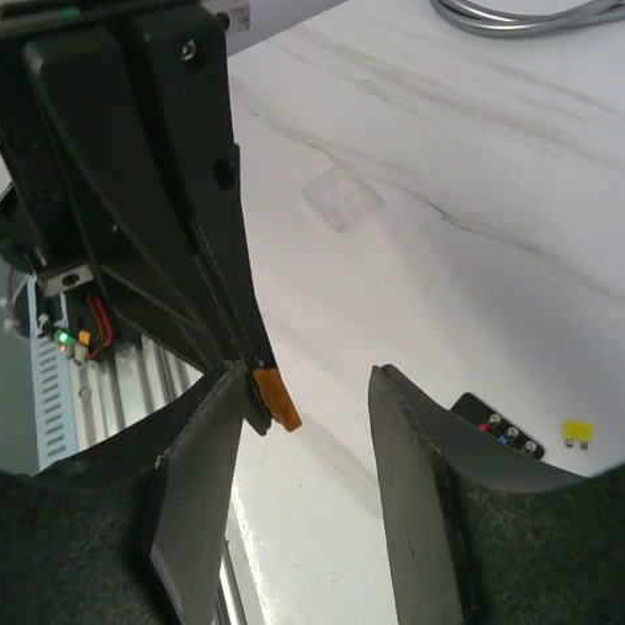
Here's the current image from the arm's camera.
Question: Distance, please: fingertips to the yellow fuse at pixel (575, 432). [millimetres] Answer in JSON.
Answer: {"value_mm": 306}

